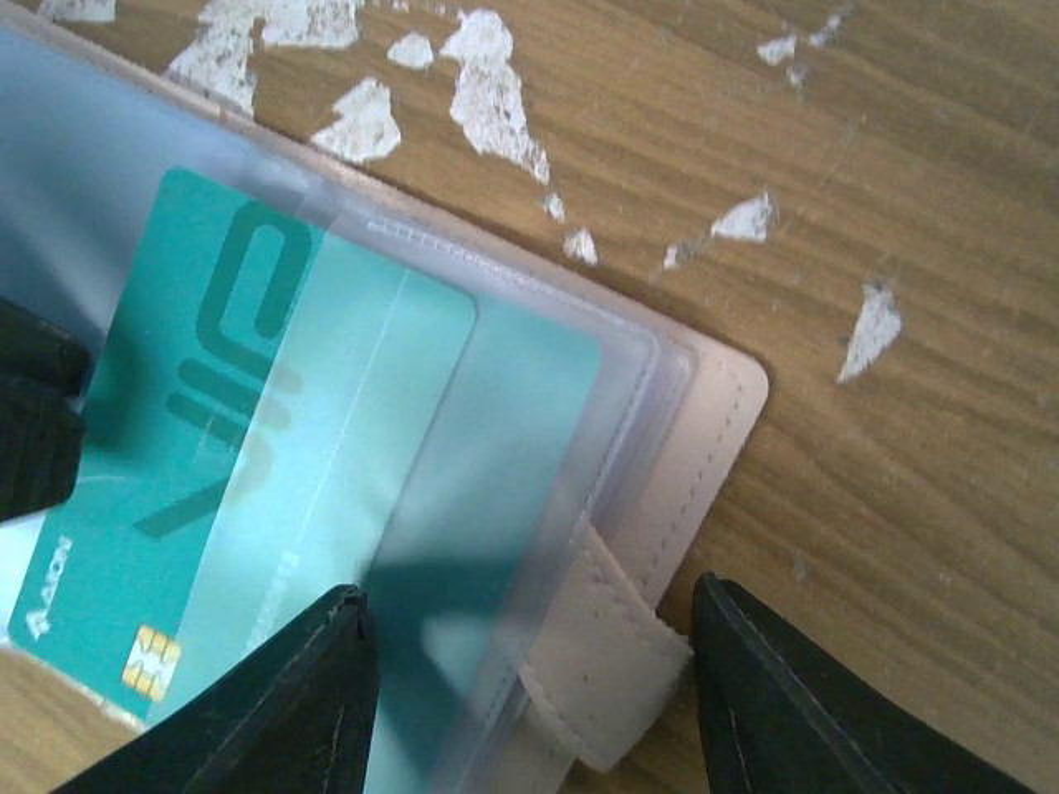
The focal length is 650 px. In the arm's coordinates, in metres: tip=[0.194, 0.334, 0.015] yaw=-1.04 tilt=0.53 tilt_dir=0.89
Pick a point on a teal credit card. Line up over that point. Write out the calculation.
Teal credit card: pixel (277, 363)
Where the gripper would land: (535, 622)
Error right in the picture ≈ -0.037 m
Error up in the picture ≈ 0.039 m
Picture right, in the arm's axes = (cos(yaw), sin(yaw)) = (cos(-1.04), sin(-1.04)) = (0.506, -0.862)
Picture up, in the arm's axes = (-sin(yaw), cos(yaw)) = (0.862, 0.506)
Move = error right × picture right + error up × picture up = -0.037 × (0.506, -0.862) + 0.039 × (0.862, 0.506) = (0.015, 0.052) m
Target = tip + move = (0.194, 0.334) + (0.015, 0.052) = (0.209, 0.386) m
Length of the move = √(0.015² + 0.052²) = 0.054 m
Lined up before the move (within 0.02 m)? 0.054 ≥ 0.02, so no
